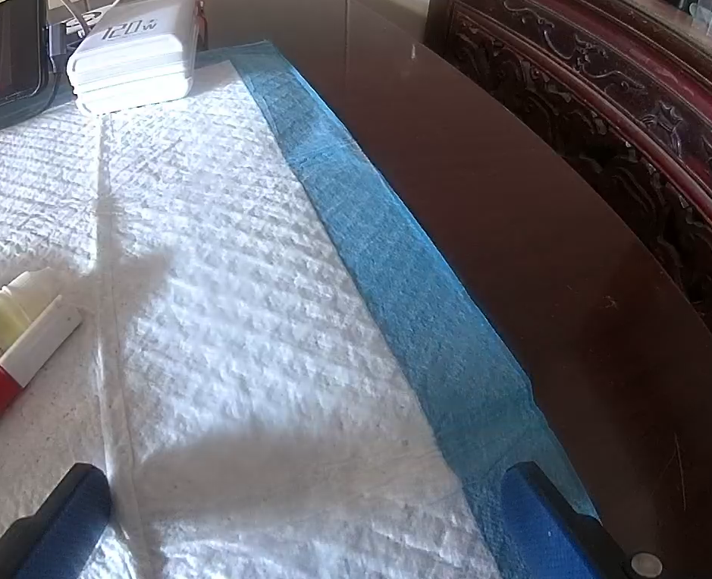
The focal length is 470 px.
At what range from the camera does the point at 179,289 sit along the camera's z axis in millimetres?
146

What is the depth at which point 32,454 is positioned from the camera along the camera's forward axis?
10.2 cm

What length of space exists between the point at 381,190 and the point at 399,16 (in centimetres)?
65.6

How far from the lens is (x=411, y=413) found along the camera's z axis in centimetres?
12.4

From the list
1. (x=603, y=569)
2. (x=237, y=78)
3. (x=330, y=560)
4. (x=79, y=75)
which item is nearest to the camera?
(x=603, y=569)

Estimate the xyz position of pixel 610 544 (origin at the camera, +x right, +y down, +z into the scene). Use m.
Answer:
(0.051, 0.047, 0.070)

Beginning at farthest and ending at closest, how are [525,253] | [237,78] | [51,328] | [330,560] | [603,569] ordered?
[237,78], [525,253], [51,328], [330,560], [603,569]

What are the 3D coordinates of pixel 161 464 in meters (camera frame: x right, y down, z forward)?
(-0.050, 0.045, 0.107)

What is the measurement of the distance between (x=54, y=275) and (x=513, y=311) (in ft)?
0.536

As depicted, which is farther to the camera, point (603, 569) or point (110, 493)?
point (110, 493)

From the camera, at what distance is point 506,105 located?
23.42 inches

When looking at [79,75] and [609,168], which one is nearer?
[79,75]

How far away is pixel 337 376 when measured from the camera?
0.130 meters

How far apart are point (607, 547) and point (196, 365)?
0.377ft

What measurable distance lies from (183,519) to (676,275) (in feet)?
1.572

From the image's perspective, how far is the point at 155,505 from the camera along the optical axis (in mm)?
100

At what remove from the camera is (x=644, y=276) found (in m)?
0.173

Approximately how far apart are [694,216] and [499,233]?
0.324 metres

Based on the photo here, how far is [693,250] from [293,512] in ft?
1.451

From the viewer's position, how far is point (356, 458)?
0.374 feet

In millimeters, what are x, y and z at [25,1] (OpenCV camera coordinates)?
(-191, -183, 190)

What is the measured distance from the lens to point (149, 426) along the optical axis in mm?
113

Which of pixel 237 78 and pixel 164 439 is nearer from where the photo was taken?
pixel 164 439
